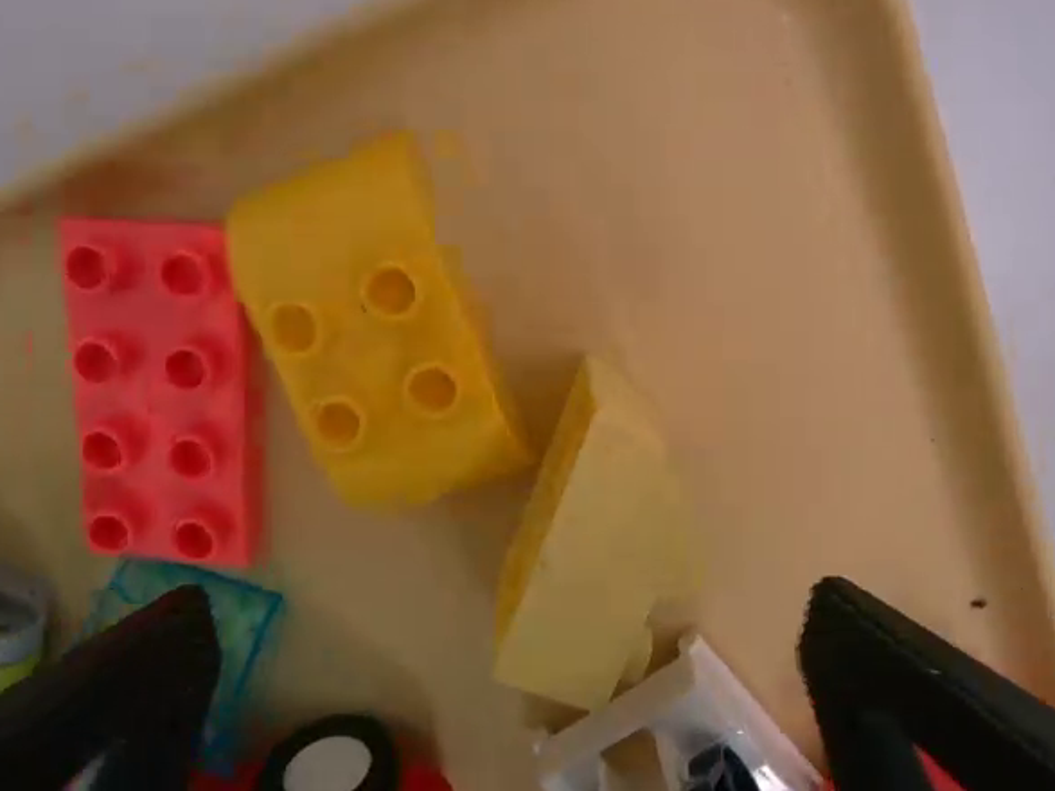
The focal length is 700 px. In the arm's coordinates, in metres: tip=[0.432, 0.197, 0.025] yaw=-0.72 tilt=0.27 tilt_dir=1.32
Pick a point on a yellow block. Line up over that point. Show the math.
Yellow block: pixel (349, 355)
Spot straight below the gripper: (527, 547)
Gap right in the picture ~ -0.028 m
Gap up in the picture ~ 0.032 m
Picture right, in the arm's axes = (cos(yaw), sin(yaw)) = (cos(-0.72), sin(-0.72)) = (0.752, -0.659)
Picture up, in the arm's axes = (-sin(yaw), cos(yaw)) = (0.659, 0.752)
Move = gap right * picture right + gap up * picture up = -0.028 * (0.752, -0.659) + 0.032 * (0.659, 0.752) = (0.000, 0.043) m
Goal = tip + move = (0.432, 0.197) + (0.000, 0.043) = (0.432, 0.240) m
Length of the move = sqrt(0.000**2 + 0.043**2) = 0.043 m
Lined up already (within 0.02 m)? 0.043 >= 0.02, so no
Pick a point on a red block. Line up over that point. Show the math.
Red block: pixel (148, 399)
Spot straight below the gripper: (527, 547)
Gap right in the picture ~ -0.069 m
Gap up in the picture ~ 0.022 m
Picture right, in the arm's axes = (cos(yaw), sin(yaw)) = (cos(-0.72), sin(-0.72)) = (0.752, -0.659)
Picture up, in the arm's axes = (-sin(yaw), cos(yaw)) = (0.659, 0.752)
Move = gap right * picture right + gap up * picture up = -0.069 * (0.752, -0.659) + 0.022 * (0.659, 0.752) = (-0.037, 0.062) m
Goal = tip + move = (0.432, 0.197) + (-0.037, 0.062) = (0.395, 0.259) m
Length of the move = sqrt((-0.037)**2 + 0.062**2) = 0.072 m
Lined up already (within 0.02 m)? 0.072 >= 0.02, so no
